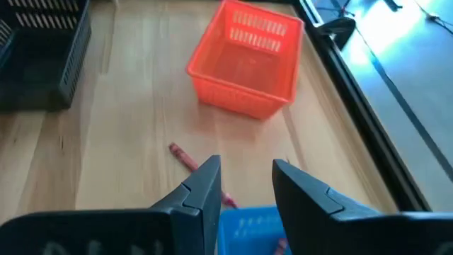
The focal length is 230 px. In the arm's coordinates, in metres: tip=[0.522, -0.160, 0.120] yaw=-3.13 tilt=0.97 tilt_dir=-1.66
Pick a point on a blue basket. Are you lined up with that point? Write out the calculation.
Blue basket: at (250, 227)
Going straight down, the gripper lands at: (231, 207)
Error right in the picture ≈ 0.018 m
Error up in the picture ≈ -0.008 m
Picture right, in the arm's axes = (cos(yaw), sin(yaw)) = (cos(-3.13), sin(-3.13)) = (-1.000, -0.012)
Picture up, in the arm's axes = (-sin(yaw), cos(yaw)) = (0.012, -1.000)
Move = error right × picture right + error up × picture up = 0.018 × (-1.000, -0.012) + (-0.008) × (0.012, -1.000) = (-0.018, 0.008) m
Target = tip + move = (0.522, -0.160) + (-0.018, 0.008) = (0.504, -0.152) m
Length of the move = √((-0.018)² + 0.008²) = 0.01970 m
Lined up (within 0.02 m)? 0.01970 < 0.02, so yes
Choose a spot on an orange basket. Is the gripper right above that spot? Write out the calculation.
Orange basket: at (244, 61)
Going straight down, the gripper lands at: (231, 207)
Error right in the picture ≈ 0.024 m
Error up in the picture ≈ 0.218 m
Picture right, in the arm's axes = (cos(yaw), sin(yaw)) = (cos(-3.13), sin(-3.13)) = (-1.000, -0.012)
Picture up, in the arm's axes = (-sin(yaw), cos(yaw)) = (0.012, -1.000)
Move = error right × picture right + error up × picture up = 0.024 × (-1.000, -0.012) + 0.218 × (0.012, -1.000) = (-0.021, -0.218) m
Target = tip + move = (0.522, -0.160) + (-0.021, -0.218) = (0.501, -0.378) m
Length of the move = √((-0.021)² + (-0.218)²) = 0.219 m
Lined up (within 0.02 m)? 0.219 ≥ 0.02, so no
